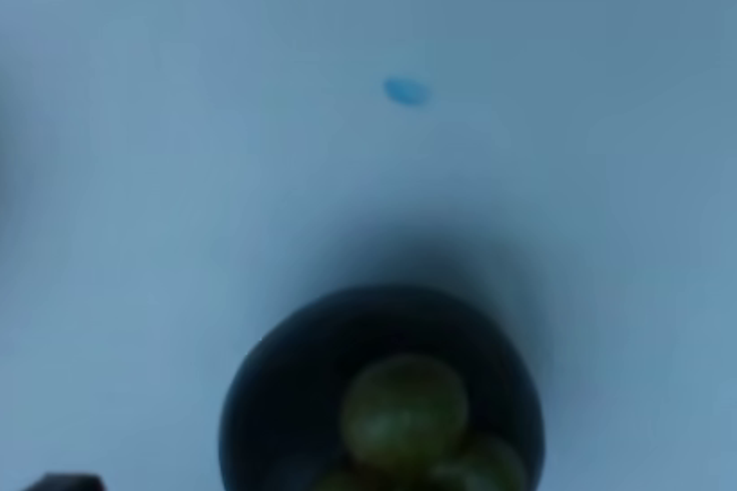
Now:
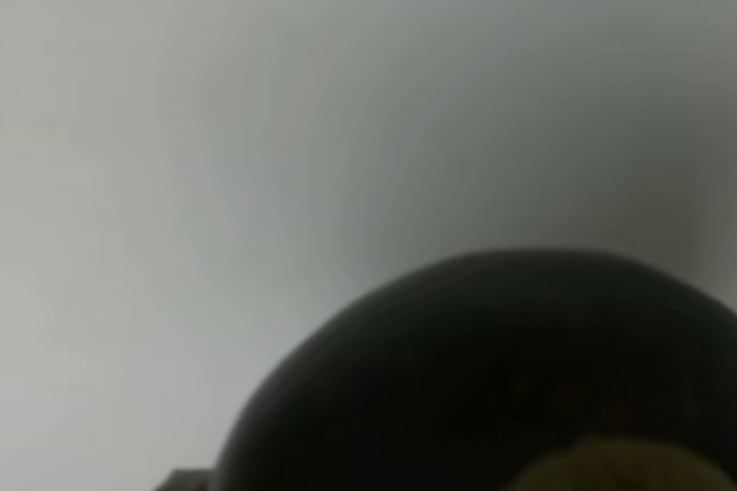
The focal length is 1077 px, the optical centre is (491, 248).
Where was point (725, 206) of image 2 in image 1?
[510, 303]
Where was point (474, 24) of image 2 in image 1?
[351, 197]
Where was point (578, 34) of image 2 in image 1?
[413, 202]
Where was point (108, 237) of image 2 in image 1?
[125, 332]
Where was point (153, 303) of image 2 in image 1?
[152, 375]
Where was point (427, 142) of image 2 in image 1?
[325, 267]
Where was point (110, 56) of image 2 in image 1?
[132, 221]
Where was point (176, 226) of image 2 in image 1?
[169, 324]
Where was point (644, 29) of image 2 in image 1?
[451, 199]
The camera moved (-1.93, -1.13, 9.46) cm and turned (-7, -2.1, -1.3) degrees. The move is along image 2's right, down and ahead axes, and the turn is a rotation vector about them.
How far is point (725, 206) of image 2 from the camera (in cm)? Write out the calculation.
In image 1: (510, 303)
Lens distortion: small
With the camera's turn undone = (510, 303) rotated by (7, 2.1, 1.3) degrees = (550, 172)
Shift in x = 550 - 725 = -175 px
Pixels from centre = 550 - 491 = 59 px
Depth = (focal length * move right - pixels from centre * move ahead) / shift = (1077 * (-1.93) - 59 * 9.46) / (-175) = (-2078.61 - 558.14) / (-175) = -2636.75 / (-175) = 15.1 cm
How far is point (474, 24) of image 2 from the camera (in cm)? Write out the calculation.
In image 1: (351, 197)
Lens distortion: small
With the camera's turn undone = (351, 197) rotated by (7, 2.1, 1.3) degrees = (392, 61)
Shift in x = 392 - 474 = -82 px
Pixels from centre = 392 - 491 = -99 px
Depth = (focal length * move right - pixels from centre * move ahead) / shift = (1077 * (-1.93) - (-99) * 9.46) / (-82) = (-2078.61 - (-936.54)) / (-82) = -1142.07 / (-82) = 13.9 cm
